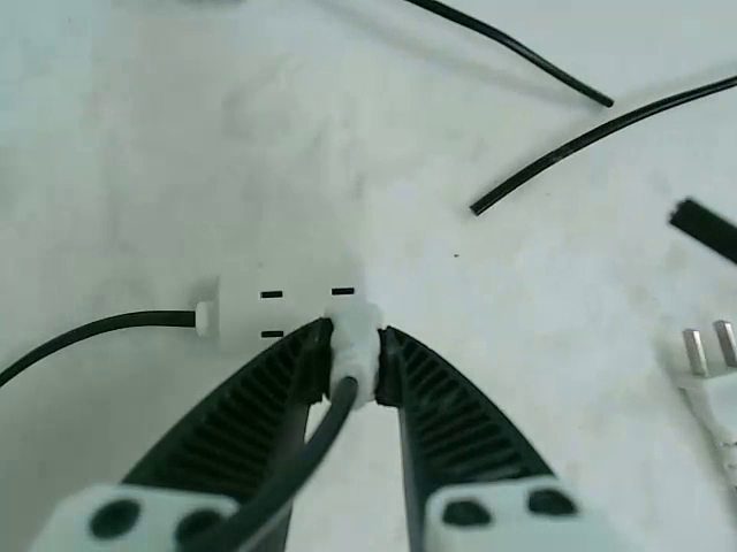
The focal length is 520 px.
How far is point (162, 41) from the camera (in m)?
0.18
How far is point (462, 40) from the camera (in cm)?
19.2
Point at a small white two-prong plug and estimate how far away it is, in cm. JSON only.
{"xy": [355, 338], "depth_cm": 12.6}
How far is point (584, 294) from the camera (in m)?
0.18
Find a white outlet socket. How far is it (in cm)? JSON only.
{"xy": [274, 312], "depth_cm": 17.7}
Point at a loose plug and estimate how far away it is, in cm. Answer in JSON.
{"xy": [719, 403], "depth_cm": 18.1}
